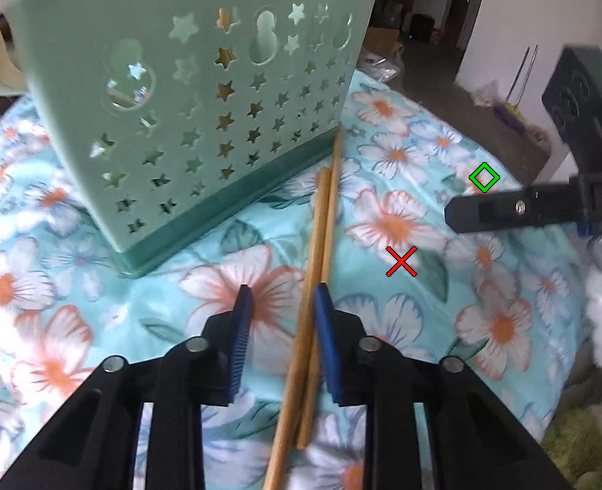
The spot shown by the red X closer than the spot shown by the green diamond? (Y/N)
Y.
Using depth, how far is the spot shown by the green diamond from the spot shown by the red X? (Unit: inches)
~6.3 in.
